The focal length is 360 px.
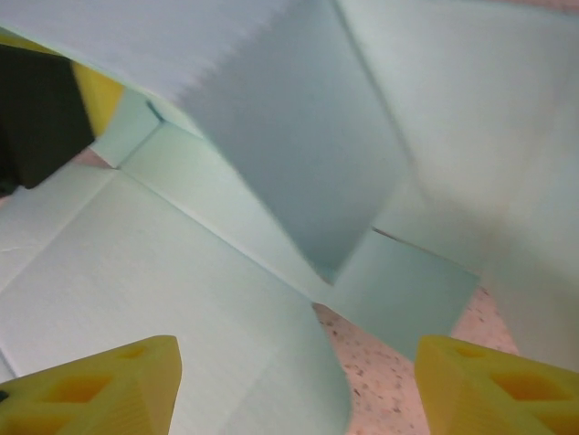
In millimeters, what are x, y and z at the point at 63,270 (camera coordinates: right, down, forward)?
(-115, 27, 180)

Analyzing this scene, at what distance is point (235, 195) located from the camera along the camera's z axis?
0.566 ft

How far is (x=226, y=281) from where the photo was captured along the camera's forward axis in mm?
153

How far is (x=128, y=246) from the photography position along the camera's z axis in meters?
0.175

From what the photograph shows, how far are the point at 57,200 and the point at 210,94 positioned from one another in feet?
0.619

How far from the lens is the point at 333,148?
7.2cm

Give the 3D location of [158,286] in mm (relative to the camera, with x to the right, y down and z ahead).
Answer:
(-59, 31, 160)

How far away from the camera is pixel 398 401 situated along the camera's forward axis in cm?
18.0

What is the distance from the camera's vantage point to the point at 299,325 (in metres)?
0.137

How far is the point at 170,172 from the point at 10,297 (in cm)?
10.2

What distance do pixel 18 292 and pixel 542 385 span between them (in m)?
0.218

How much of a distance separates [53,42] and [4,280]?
16.8 centimetres

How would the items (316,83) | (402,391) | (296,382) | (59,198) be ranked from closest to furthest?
(316,83) → (296,382) → (402,391) → (59,198)

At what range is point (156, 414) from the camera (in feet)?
0.262

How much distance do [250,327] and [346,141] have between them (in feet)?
0.306

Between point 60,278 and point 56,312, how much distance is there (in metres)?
0.018

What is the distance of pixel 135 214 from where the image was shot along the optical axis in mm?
184

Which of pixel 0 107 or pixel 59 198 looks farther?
pixel 59 198

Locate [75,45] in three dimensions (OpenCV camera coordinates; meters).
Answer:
(-0.041, -0.033, 0.068)

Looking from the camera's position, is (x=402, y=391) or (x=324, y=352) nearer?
(x=324, y=352)

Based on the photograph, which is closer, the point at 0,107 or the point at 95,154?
the point at 0,107

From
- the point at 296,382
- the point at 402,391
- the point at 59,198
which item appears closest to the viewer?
the point at 296,382

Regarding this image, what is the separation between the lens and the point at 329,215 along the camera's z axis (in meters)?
0.076
